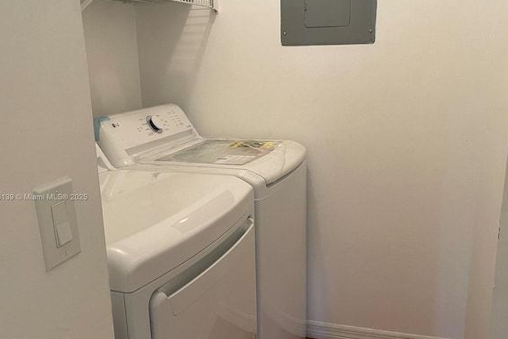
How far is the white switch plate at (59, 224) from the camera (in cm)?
69.2
